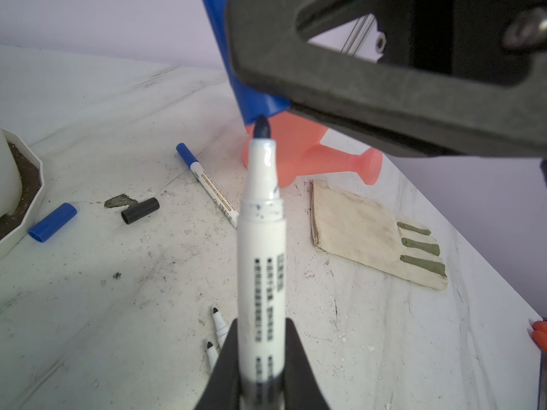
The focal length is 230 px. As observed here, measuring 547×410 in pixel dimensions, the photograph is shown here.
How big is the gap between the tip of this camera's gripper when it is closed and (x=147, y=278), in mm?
157

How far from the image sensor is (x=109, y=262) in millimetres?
200

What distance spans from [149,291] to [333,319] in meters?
0.194

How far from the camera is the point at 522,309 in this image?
1.437ft

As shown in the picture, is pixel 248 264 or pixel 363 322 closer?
pixel 248 264

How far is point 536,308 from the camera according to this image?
1.648ft

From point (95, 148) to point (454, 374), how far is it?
0.494 meters

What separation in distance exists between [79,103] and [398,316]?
0.482 meters

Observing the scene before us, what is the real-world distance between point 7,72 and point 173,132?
0.196 m

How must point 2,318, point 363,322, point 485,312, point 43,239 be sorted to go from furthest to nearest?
point 485,312 → point 363,322 → point 43,239 → point 2,318

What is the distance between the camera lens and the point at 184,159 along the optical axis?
296 millimetres

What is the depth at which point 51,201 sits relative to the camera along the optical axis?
0.680 ft

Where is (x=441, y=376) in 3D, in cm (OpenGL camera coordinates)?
(19.7, -18.8, -28.2)

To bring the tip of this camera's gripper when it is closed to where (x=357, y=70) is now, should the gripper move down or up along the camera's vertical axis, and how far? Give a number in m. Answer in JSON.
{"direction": "up", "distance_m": 0.078}

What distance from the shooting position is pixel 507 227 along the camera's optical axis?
1.663ft

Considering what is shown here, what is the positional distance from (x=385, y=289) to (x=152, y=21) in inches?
20.42

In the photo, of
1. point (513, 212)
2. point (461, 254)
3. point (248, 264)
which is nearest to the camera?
point (248, 264)

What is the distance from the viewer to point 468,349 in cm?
32.6

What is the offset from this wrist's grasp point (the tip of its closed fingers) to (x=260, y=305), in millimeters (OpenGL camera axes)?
(2, 28, 41)

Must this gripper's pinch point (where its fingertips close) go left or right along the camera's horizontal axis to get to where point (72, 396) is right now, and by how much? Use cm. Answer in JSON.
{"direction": "left", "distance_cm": 12.8}

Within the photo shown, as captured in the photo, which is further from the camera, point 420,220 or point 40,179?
point 420,220

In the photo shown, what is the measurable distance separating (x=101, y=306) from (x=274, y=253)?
0.657 ft

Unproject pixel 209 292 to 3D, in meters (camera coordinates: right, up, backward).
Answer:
(-0.063, -0.079, -0.223)

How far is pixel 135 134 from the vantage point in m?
0.293

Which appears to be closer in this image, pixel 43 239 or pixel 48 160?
pixel 43 239

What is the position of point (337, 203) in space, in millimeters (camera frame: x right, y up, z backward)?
(103, 3, -378)

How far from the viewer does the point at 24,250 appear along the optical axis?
179mm
